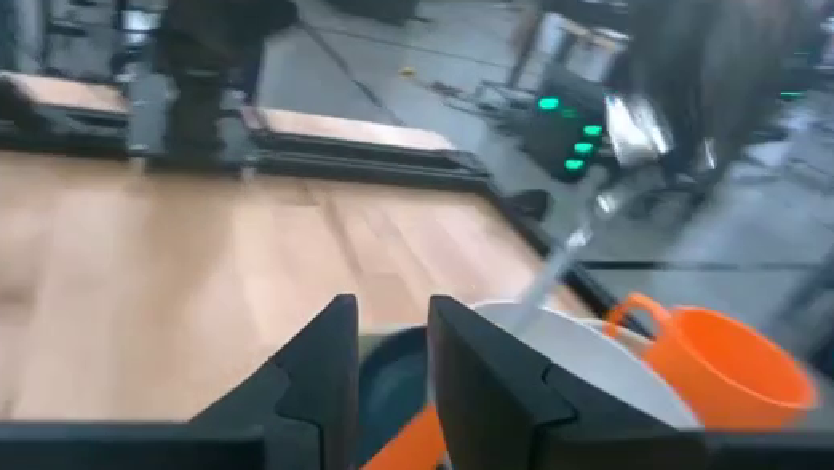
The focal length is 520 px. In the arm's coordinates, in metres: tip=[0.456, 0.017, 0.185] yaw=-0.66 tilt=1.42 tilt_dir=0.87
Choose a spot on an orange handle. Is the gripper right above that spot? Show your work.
Orange handle: pixel (636, 301)
Spot straight below the gripper: below the picture
Gap right in the picture ≈ 0.240 m
Gap up in the picture ≈ 0.228 m
Picture right, in the arm's axes = (cos(yaw), sin(yaw)) = (cos(-0.66), sin(-0.66)) = (0.790, -0.613)
Picture up, in the arm's axes = (-sin(yaw), cos(yaw)) = (0.613, 0.790)
Move = gap right · picture right + gap up · picture up = 0.240 · (0.790, -0.613) + 0.228 · (0.613, 0.790) = (0.329, 0.033) m
New position = tip + move = (0.456, 0.017) + (0.329, 0.033) = (0.785, 0.050) m
Distance to move = √(0.329² + 0.033²) = 0.331 m
Lined up (within 0.02 m)? 0.331 ≥ 0.02, so no
